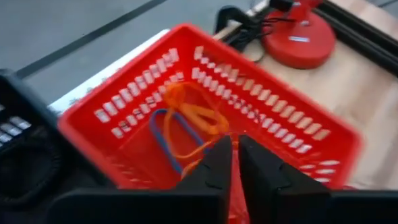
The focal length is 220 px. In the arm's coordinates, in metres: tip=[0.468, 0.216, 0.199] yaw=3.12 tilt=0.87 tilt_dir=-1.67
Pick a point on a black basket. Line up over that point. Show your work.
Black basket: at (24, 136)
Going straight down, the gripper lands at: (208, 197)
Error right in the picture ≈ -0.148 m
Error up in the picture ≈ 0.022 m
Picture right, in the arm's axes = (cos(yaw), sin(yaw)) = (cos(3.12), sin(3.12)) = (-1.000, 0.022)
Picture up, in the arm's axes = (-sin(yaw), cos(yaw)) = (-0.022, -1.000)
Move = error right * picture right + error up * picture up = -0.148 * (-1.000, 0.022) + 0.022 * (-0.022, -1.000) = (0.148, -0.025) m
Target = tip + move = (0.468, 0.216) + (0.148, -0.025) = (0.616, 0.191) m
Length of the move = sqrt(0.148^2 + (-0.025)^2) = 0.150 m
Already lined up (within 0.02 m)? 0.150 >= 0.02, so no
